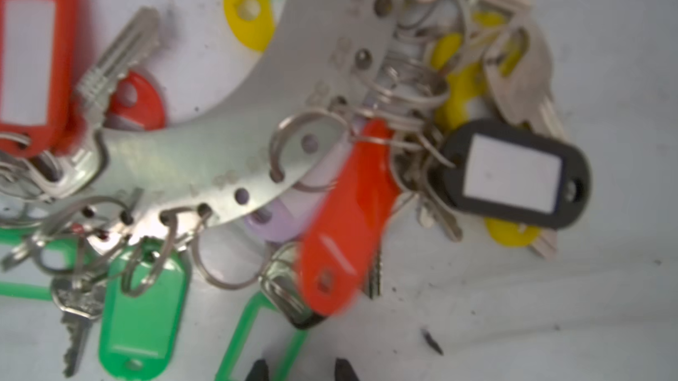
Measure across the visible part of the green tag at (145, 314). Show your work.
Physical span ≈ 2.3 cm
Edge pixels: (104, 305), (178, 322)
Apparent span = √((178 - 104)² + (322 - 305)²) = 76 px
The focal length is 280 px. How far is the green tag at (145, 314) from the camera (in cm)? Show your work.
Depth = focal length × physical span / apparent span = 280 × 2.3 / 76 = 8.5 cm
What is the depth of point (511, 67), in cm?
7.3
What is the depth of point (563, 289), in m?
0.092
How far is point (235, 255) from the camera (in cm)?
9.0
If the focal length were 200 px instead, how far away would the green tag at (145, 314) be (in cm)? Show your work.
Depth = focal length × physical span / apparent span = 200 × 2.3 / 76 = 6.1 cm
